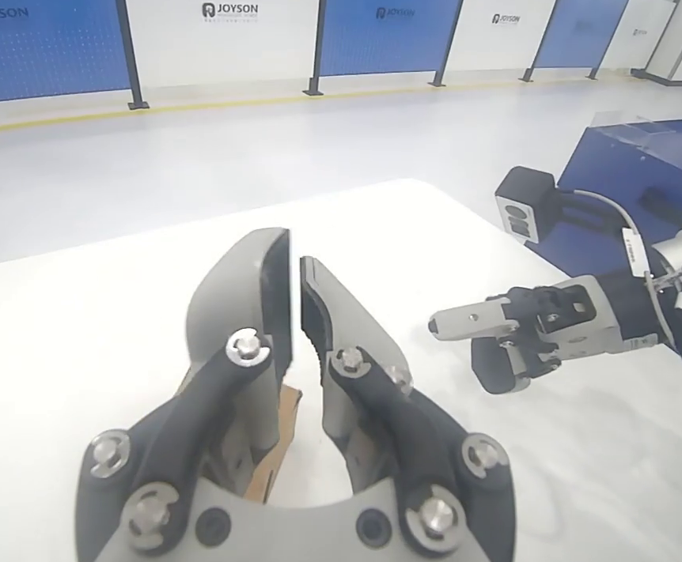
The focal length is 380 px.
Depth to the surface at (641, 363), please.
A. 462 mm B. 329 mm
A
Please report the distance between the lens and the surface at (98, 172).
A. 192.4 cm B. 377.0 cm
A
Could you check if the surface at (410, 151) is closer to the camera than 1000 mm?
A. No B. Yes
A
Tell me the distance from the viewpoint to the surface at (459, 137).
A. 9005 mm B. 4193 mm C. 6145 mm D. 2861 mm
D
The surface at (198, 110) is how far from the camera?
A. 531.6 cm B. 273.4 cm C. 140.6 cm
B
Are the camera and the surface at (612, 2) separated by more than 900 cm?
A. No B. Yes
A
